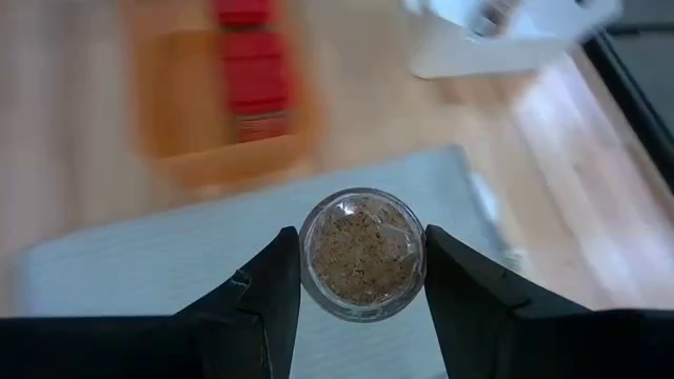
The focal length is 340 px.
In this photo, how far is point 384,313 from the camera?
0.093 meters

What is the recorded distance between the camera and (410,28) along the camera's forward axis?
1.073 ft

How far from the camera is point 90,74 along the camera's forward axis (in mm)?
307

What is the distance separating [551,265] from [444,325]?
0.876ft

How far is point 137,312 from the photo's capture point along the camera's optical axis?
237mm

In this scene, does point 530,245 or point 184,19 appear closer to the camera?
point 530,245

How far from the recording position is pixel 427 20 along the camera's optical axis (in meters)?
0.299

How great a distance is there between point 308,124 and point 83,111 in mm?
203

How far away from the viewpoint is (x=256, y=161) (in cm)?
26.0

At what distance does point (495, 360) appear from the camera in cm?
6.7

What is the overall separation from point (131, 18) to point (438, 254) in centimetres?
38.4

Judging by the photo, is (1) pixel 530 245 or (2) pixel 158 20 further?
(2) pixel 158 20

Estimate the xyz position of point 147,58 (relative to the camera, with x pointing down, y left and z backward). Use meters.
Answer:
(-0.121, 0.177, -0.322)

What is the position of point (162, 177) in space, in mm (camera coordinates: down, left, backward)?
(-8, 142, -281)

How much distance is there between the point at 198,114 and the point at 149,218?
10.3cm

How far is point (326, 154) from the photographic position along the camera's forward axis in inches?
12.21

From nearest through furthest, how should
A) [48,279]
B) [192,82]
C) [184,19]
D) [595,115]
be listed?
[48,279], [192,82], [184,19], [595,115]
